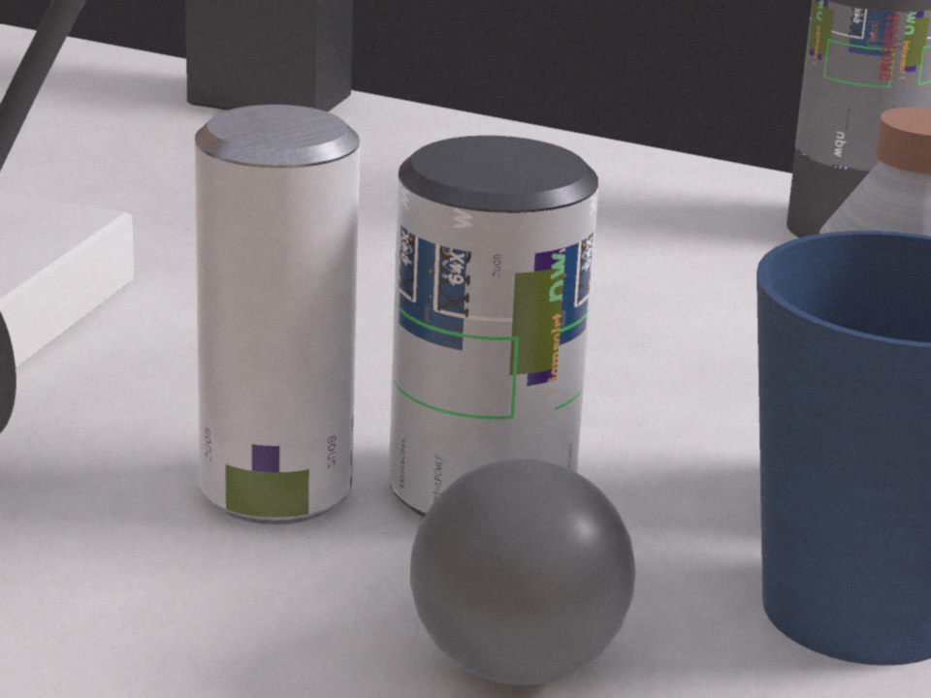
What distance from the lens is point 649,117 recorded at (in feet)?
4.641

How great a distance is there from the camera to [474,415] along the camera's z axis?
65.6cm

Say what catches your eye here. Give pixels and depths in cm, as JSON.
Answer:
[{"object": "can", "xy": [488, 308], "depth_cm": 64.0}]

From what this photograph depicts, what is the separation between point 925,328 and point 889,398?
8.2 centimetres

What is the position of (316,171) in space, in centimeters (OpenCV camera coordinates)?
(-4.7, -5.6, 62.5)

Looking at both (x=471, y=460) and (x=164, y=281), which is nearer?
(x=471, y=460)

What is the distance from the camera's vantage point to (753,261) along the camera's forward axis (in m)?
0.917

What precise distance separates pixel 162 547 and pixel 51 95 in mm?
501

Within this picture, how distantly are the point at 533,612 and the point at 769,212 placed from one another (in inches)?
18.12

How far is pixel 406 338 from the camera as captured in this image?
0.662 meters

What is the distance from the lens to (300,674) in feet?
1.955

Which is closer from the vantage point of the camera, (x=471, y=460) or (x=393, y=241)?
(x=471, y=460)

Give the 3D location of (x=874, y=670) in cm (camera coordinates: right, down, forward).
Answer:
(12.5, 9.8, 61.1)

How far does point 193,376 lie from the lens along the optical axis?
30.71 inches

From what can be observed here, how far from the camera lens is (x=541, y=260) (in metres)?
0.637

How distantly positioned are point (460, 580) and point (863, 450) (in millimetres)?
123

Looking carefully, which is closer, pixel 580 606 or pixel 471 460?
pixel 580 606

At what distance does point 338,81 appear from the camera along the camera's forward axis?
3.593 ft
